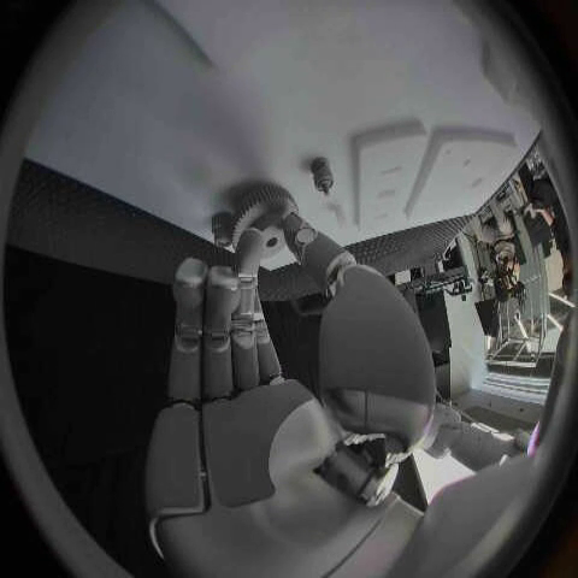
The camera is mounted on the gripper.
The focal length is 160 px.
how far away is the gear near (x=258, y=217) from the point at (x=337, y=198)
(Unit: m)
They're about 0.074 m apart.
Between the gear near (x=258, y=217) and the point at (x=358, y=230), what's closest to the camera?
The gear near (x=258, y=217) is nearer.
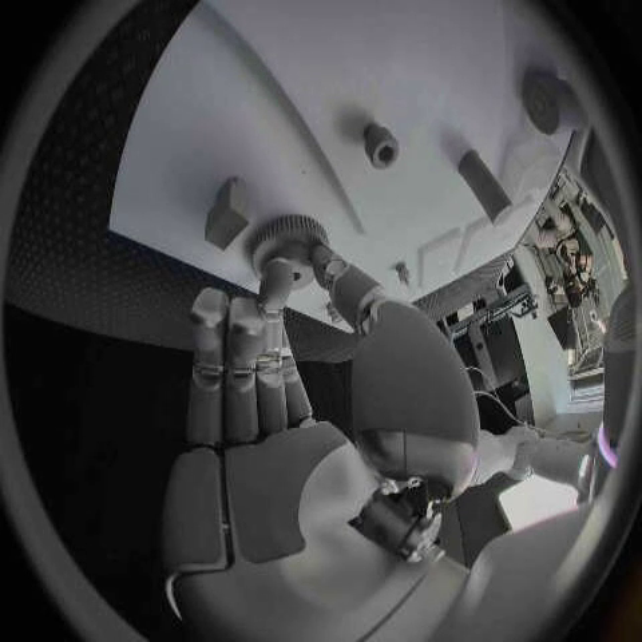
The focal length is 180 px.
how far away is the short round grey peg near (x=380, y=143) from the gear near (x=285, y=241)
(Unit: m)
They're about 0.072 m apart.
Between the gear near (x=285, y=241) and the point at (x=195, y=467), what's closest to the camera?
The point at (x=195, y=467) is nearer.
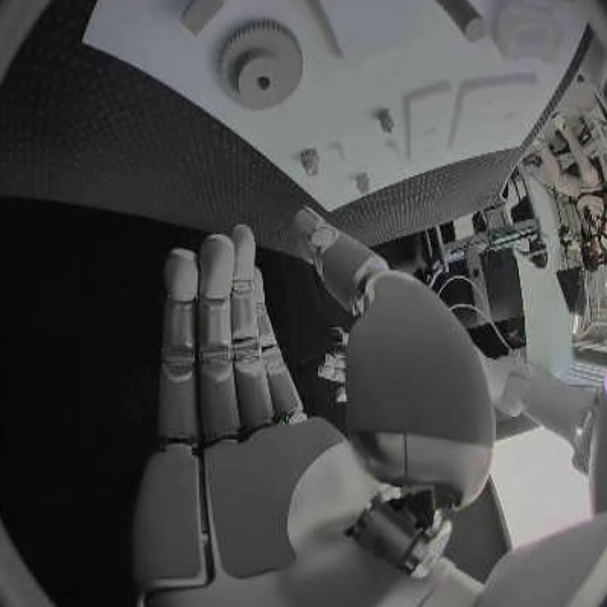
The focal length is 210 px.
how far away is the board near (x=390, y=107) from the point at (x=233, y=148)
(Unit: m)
They're about 0.167 m apart.
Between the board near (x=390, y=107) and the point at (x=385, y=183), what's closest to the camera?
The board near (x=390, y=107) is nearer.
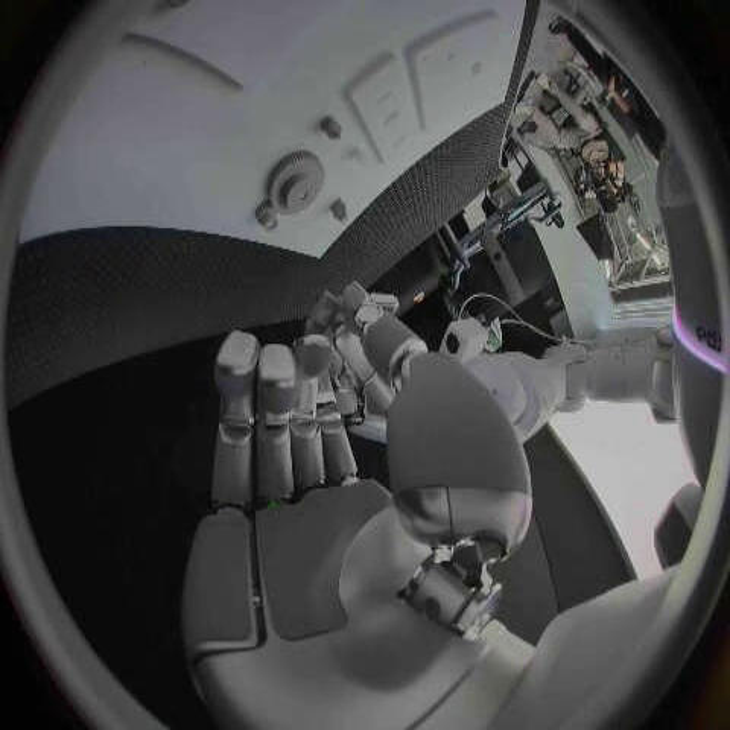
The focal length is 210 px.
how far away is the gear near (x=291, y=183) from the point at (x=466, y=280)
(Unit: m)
They're about 1.170 m apart.
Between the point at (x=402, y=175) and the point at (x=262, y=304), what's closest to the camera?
The point at (x=402, y=175) is nearer.
